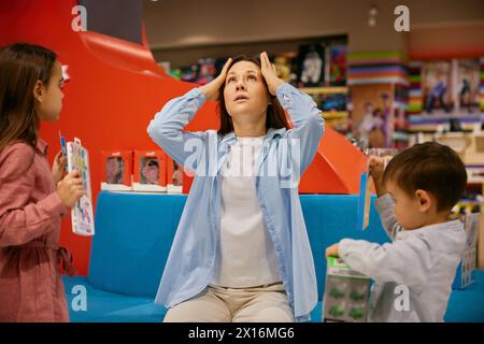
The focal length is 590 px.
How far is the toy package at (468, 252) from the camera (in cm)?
229.7
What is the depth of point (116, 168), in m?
2.404
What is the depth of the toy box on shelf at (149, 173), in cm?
234.6
